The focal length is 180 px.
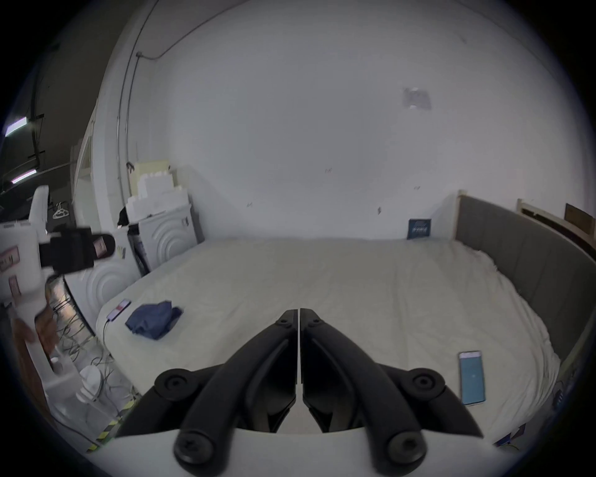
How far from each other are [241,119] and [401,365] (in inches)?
65.57

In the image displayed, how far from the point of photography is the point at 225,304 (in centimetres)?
61.1

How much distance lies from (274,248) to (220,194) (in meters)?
0.767

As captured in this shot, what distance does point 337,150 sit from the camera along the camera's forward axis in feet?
3.477

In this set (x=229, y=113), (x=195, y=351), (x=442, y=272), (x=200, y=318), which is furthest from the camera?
(x=229, y=113)

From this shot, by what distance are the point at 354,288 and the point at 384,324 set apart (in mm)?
208

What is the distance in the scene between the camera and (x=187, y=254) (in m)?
1.134

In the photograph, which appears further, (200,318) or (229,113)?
(229,113)

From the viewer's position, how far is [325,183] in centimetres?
115.8

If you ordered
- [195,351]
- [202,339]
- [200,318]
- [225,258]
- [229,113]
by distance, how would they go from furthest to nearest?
[229,113] > [225,258] > [200,318] > [202,339] > [195,351]

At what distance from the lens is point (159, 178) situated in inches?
43.48

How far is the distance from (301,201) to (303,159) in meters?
0.302

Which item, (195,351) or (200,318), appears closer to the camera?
(195,351)

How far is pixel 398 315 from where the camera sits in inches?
18.30

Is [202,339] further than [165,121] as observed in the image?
No

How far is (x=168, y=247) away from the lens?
1186 millimetres

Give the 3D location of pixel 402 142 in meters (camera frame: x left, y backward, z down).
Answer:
(-0.684, -0.913, -0.633)

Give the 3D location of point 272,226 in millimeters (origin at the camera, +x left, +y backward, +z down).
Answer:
(198, -1377, -97)

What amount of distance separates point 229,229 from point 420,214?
1556mm

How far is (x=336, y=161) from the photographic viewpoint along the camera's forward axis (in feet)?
3.567

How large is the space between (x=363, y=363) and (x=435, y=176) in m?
1.340

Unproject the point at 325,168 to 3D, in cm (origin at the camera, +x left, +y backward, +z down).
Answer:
(-18.7, -112.3, -47.8)

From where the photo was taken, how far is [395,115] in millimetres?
858
